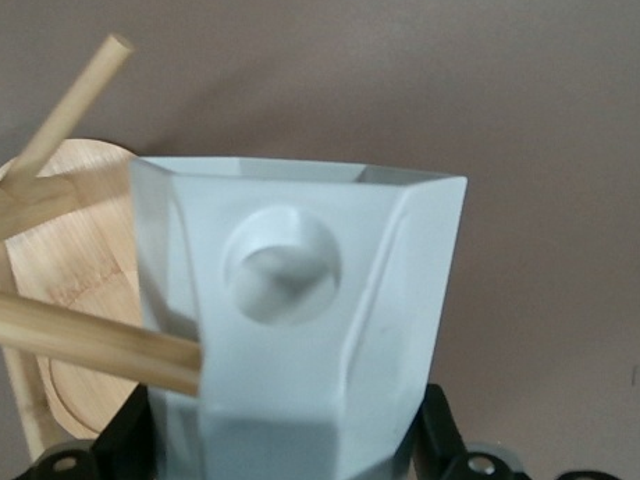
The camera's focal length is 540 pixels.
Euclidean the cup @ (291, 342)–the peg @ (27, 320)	0.050 metres.
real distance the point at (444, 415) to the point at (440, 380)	0.316 metres.
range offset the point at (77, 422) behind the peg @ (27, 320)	0.260 metres.
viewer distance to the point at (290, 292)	0.117 metres.
